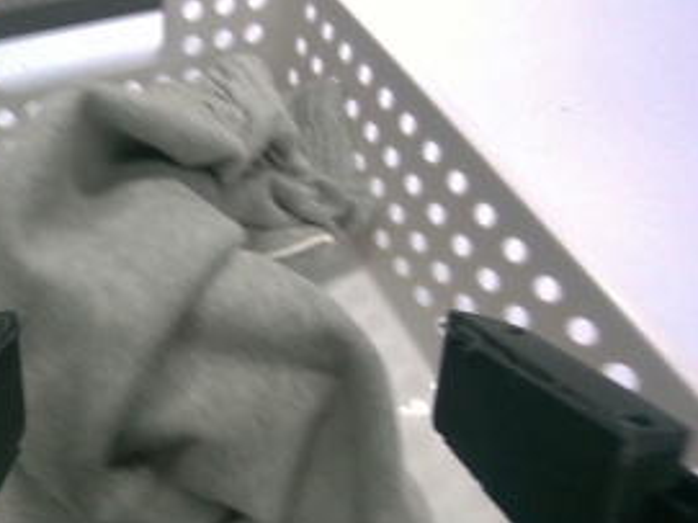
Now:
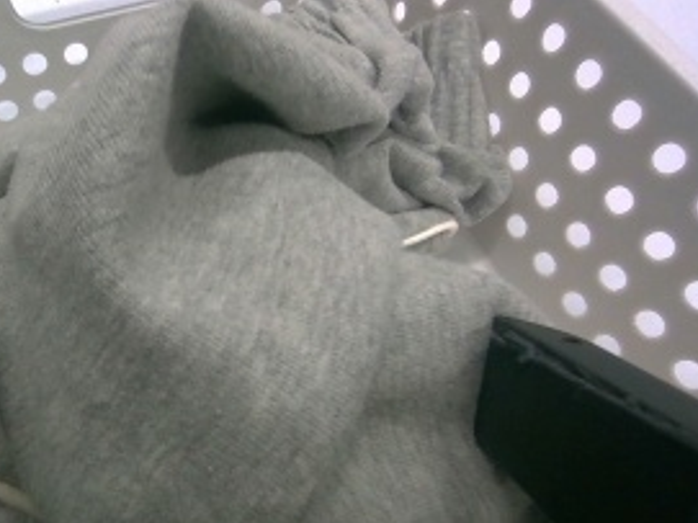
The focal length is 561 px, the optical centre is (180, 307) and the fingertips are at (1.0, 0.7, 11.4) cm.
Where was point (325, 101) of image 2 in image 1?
[192, 145]
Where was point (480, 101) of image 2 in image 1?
[346, 144]
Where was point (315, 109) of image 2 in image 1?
[187, 150]
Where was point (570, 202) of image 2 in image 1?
[412, 219]
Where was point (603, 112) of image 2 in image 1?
[422, 151]
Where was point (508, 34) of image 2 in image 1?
[360, 95]
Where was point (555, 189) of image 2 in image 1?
[400, 209]
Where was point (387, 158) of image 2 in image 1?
[267, 186]
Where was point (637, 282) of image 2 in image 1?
[457, 276]
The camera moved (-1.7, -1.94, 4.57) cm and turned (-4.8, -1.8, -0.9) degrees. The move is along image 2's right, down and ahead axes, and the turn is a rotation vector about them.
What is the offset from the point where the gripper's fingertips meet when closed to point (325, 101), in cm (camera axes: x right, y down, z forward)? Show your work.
In image 1: (192, 145)
Lens distortion: small
Without the rotation = (192, 145) rotated by (4.8, 1.8, 0.9) degrees = (213, 93)
Shift in x = 213 - 325 = -112 px
Pixels from centre = 213 - 180 = 33 px
Depth = (focal length × move right - pixels from centre × move ahead) / shift = (561 × (-1.7) - 33 × 4.57) / (-112) = (-953.7 - 150.81) / (-112) = -1104.51 / (-112) = 9.9 cm
Right of the camera = (x - centre x) × depth / focal length = (325 - 180) × 9.9 / 561 = 2.6 cm
Down from the camera = (y - centre y) × depth / focal length = (101 - 307) × 9.9 / 561 = -3.6 cm
Offset = (right, down, depth) - fingertips = (2.6, -3.6, 9.9) - (1.0, 0.7, 11.4) = (1.6, -4.3, -1.5) cm
Would closing now pinch that exact spot? no
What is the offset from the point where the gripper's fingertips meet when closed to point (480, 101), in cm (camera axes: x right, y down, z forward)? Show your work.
In image 1: (346, 144)
Lens distortion: small
Without the rotation = (346, 144) rotated by (4.8, 1.8, 0.9) degrees = (373, 93)
Shift in x = 373 - 480 = -107 px
Pixels from centre = 373 - 180 = 193 px
Depth = (focal length × move right - pixels from centre × move ahead) / shift = (561 × (-1.7) - 193 × 4.57) / (-107) = (-953.7 - 882.01) / (-107) = -1835.71 / (-107) = 17.2 cm
Right of the camera = (x - centre x) × depth / focal length = (480 - 180) × 17.2 / 561 = 9.2 cm
Down from the camera = (y - centre y) × depth / focal length = (101 - 307) × 17.2 / 561 = -6.3 cm
Offset = (right, down, depth) - fingertips = (9.2, -6.3, 17.2) - (1.0, 0.7, 11.4) = (8.2, -7.0, 5.8) cm
Would closing now pinch that exact spot? no
